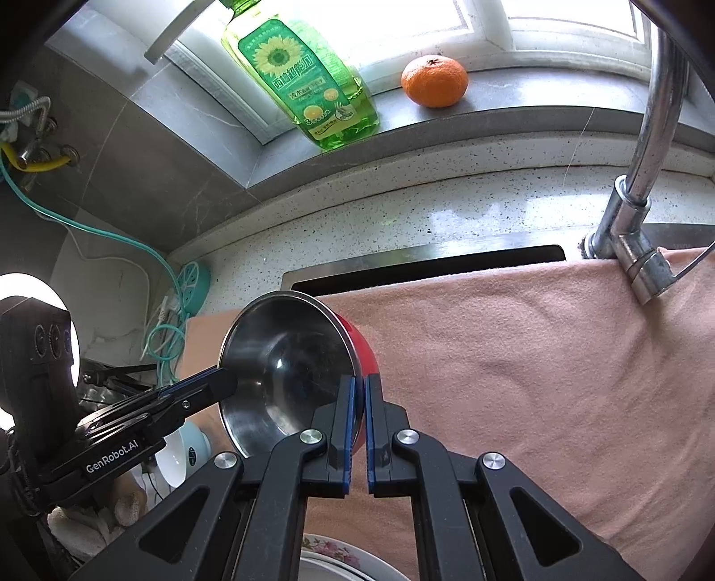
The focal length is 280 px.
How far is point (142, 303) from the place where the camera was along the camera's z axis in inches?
19.22

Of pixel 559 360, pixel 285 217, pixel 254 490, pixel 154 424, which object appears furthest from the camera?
pixel 285 217

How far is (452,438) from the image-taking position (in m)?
0.191

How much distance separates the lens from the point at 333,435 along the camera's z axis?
0.262 feet

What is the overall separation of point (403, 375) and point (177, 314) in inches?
17.88

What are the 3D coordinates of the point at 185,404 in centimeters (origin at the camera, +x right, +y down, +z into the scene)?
(-9.9, 5.3, 12.8)

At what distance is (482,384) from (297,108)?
317 mm

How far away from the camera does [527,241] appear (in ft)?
0.791

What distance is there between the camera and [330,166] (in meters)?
0.322

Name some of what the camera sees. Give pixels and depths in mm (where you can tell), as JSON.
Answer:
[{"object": "green detergent bottle", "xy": [308, 76], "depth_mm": 193}, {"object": "orange", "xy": [434, 80], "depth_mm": 201}, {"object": "towel", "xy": [537, 379], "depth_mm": 176}, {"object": "chrome faucet", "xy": [640, 201]}]

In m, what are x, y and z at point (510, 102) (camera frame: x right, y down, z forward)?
(0.166, -0.229, 0.204)

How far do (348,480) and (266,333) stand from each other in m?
0.130

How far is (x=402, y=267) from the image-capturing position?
0.300m

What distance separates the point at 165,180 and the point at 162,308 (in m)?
0.240

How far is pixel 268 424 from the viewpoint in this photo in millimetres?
170

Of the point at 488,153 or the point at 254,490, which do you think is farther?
the point at 488,153

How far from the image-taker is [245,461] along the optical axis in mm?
69

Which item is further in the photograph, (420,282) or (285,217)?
(285,217)
